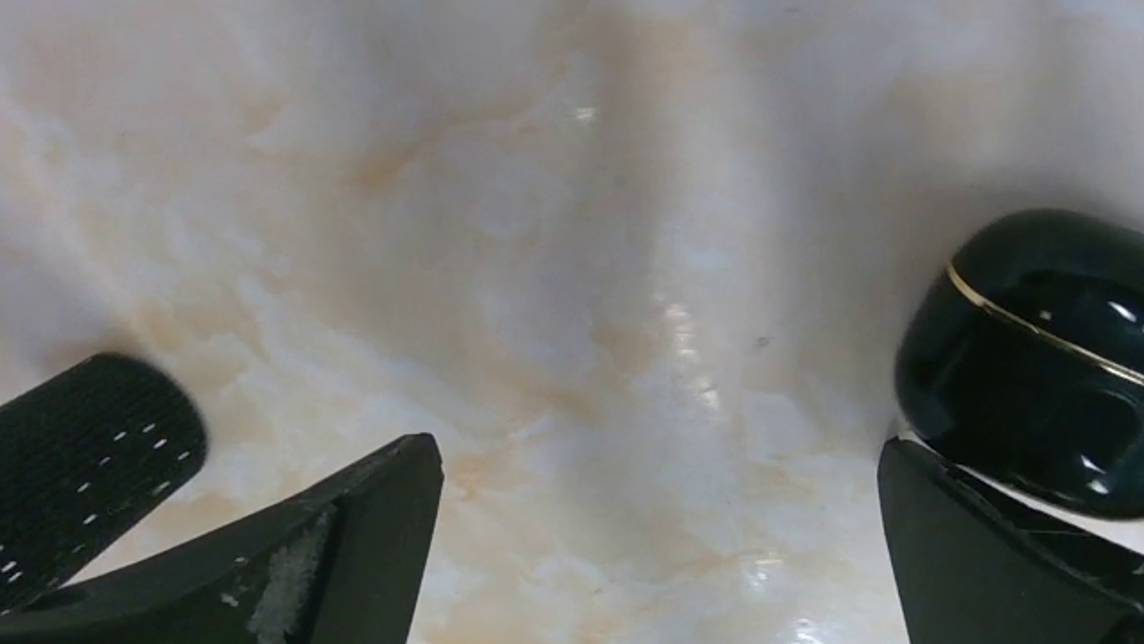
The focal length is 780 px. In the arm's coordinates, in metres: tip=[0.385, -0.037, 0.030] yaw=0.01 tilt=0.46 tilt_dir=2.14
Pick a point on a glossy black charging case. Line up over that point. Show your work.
Glossy black charging case: at (1101, 361)
Spot straight below the gripper: (669, 424)
Offset right in the image ≈ 0.068 m
Offset up in the image ≈ 0.035 m
Image right, in the arm's axes = (cos(yaw), sin(yaw)) = (cos(0.01), sin(0.01)) = (1.000, 0.010)
Image up, in the arm's axes = (-sin(yaw), cos(yaw)) = (-0.010, 1.000)
Move = offset right · image right + offset up · image up = 0.068 · (1.000, 0.010) + 0.035 · (-0.010, 1.000) = (0.068, 0.036) m
Target = tip + move = (0.385, -0.037) + (0.068, 0.036) = (0.453, -0.001) m
Length of the move = √(0.068² + 0.036²) = 0.077 m
Lined up before the move (within 0.02 m)? 0.077 ≥ 0.02, so no
